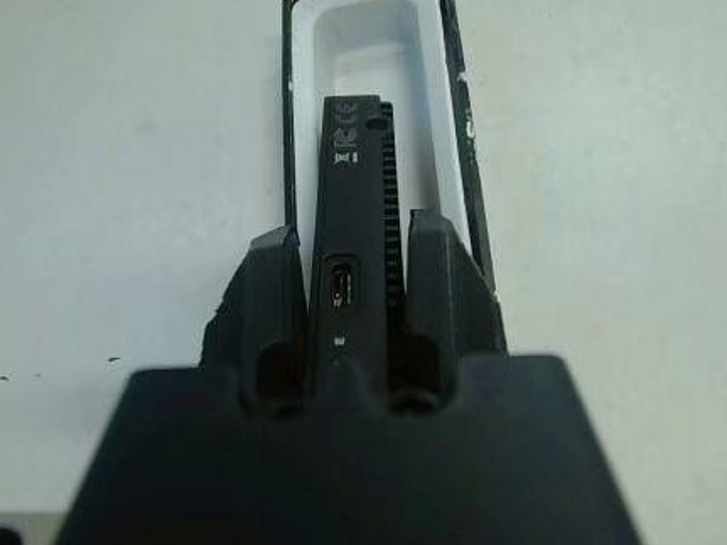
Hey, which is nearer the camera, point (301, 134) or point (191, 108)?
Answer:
Point (301, 134)
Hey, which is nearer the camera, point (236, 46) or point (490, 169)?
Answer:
Point (490, 169)
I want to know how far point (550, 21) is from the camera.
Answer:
5.9 inches
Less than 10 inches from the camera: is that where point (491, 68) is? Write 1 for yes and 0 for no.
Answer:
1
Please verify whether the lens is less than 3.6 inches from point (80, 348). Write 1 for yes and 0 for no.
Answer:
0
